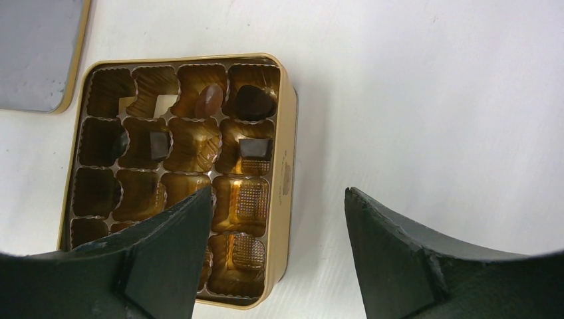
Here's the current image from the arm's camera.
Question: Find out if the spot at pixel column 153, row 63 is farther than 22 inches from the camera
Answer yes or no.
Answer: No.

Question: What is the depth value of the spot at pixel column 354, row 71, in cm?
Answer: About 24.5 centimeters.

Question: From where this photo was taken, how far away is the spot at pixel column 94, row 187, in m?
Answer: About 0.241 meters.

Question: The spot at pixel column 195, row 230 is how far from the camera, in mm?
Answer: About 116 millimeters.

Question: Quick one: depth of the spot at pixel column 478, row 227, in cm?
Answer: About 20.8 centimeters.

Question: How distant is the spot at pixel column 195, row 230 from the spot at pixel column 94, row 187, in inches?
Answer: About 6.9 inches.

